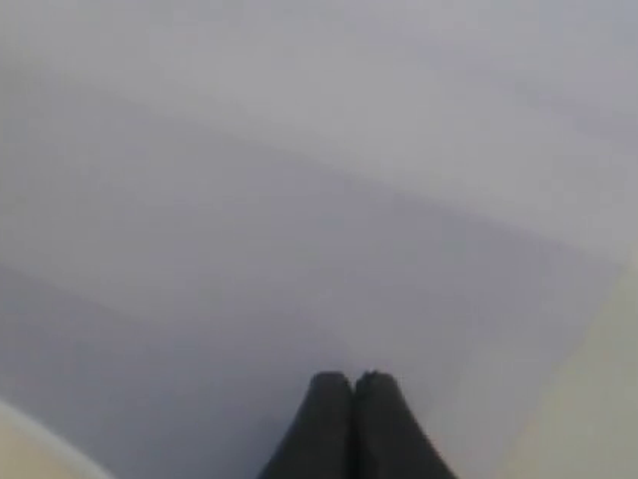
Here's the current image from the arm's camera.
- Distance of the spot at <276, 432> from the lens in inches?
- 5.2 in.
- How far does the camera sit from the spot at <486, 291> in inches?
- 5.5 in.
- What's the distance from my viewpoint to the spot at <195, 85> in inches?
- 5.5 in.
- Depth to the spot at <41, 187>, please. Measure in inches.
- 5.2 in.
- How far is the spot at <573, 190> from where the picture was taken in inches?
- 5.7 in.
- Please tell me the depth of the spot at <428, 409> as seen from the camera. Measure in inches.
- 5.4 in.
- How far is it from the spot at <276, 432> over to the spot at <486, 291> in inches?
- 1.8 in.
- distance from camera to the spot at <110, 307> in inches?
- 5.1 in.
